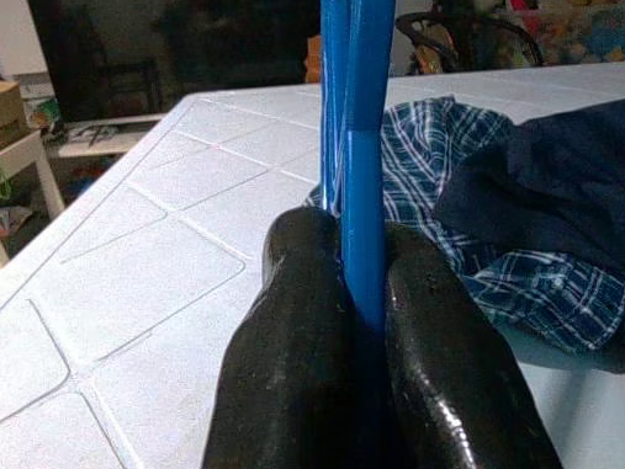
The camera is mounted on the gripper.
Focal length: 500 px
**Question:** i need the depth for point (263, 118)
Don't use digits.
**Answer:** six hundred sixty-five millimetres

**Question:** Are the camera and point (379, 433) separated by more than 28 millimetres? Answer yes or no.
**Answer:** yes

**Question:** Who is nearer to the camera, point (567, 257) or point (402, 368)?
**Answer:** point (402, 368)

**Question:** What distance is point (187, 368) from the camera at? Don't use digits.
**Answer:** two hundred forty-nine millimetres

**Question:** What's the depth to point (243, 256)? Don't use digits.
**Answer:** three hundred forty-two millimetres

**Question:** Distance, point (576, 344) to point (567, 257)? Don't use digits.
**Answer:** thirty-seven millimetres

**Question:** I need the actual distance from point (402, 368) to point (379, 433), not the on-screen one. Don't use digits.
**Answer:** eleven millimetres

